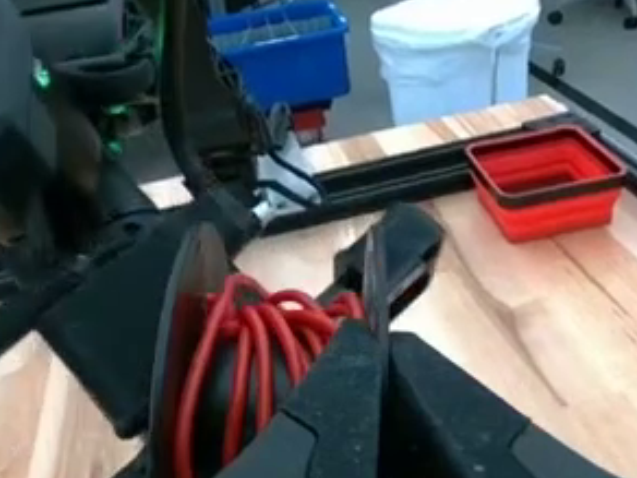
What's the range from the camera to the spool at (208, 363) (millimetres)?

123 millimeters

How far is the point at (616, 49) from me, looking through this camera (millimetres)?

3080 millimeters

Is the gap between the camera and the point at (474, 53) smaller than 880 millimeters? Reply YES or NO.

NO

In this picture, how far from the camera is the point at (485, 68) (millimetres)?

1785 millimeters

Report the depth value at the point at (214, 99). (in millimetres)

599 millimeters

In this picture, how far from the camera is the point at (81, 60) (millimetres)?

248 millimeters

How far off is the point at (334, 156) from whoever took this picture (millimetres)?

814 millimeters

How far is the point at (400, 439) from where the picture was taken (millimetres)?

86 millimeters

